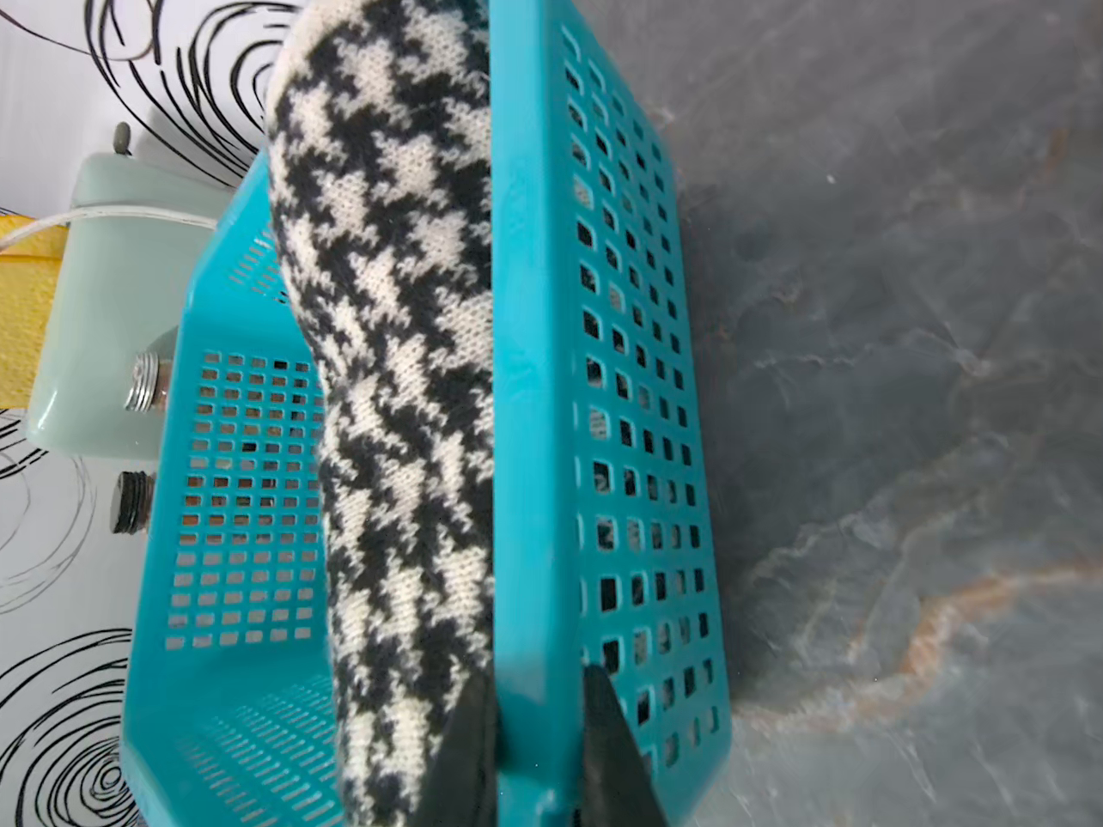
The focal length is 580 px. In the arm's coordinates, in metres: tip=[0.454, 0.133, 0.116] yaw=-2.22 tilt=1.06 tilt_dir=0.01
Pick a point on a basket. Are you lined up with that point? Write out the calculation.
Basket: at (606, 586)
Going straight down, the gripper lands at: (814, 640)
Gap right in the image ≈ -0.005 m
Gap up in the image ≈ 0.015 m
Image right, in the arm's axes = (cos(yaw), sin(yaw)) = (cos(-2.22), sin(-2.22)) = (-0.605, -0.797)
Image up, in the arm's axes = (-sin(yaw), cos(yaw)) = (0.797, -0.605)
Move = gap right * image right + gap up * image up = -0.005 * (-0.605, -0.797) + 0.015 * (0.797, -0.605) = (0.015, -0.005) m
Goal = tip + move = (0.454, 0.133) + (0.015, -0.005) = (0.469, 0.128) m
Distance to move = sqrt(0.015^2 + (-0.005)^2) = 0.016 m
Lined up (within 0.02 m)? 0.016 < 0.02, so yes
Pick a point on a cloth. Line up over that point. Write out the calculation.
Cloth: at (376, 120)
Going straight down, the gripper lands at: (814, 640)
Gap right in the image ≈ -0.057 m
Gap up in the image ≈ 0.131 m
Image right, in the arm's axes = (cos(yaw), sin(yaw)) = (cos(-2.22), sin(-2.22)) = (-0.605, -0.797)
Image up, in the arm's axes = (-sin(yaw), cos(yaw)) = (0.797, -0.605)
Move = gap right * image right + gap up * image up = -0.057 * (-0.605, -0.797) + 0.131 * (0.797, -0.605) = (0.139, -0.034) m
Goal = tip + move = (0.454, 0.133) + (0.139, -0.034) = (0.593, 0.099) m
Distance to move = sqrt(0.139^2 + (-0.034)^2) = 0.143 m
Lined up to begin with (within 0.02 m)? 0.143 >= 0.02, so no
